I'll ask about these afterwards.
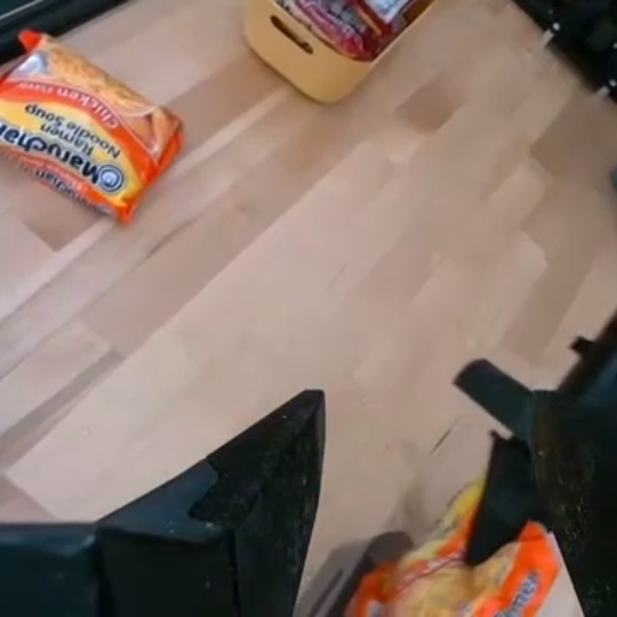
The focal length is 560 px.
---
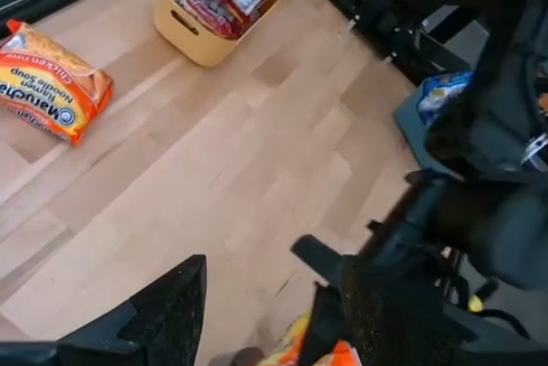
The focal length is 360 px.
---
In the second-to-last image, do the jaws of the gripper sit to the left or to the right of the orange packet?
right
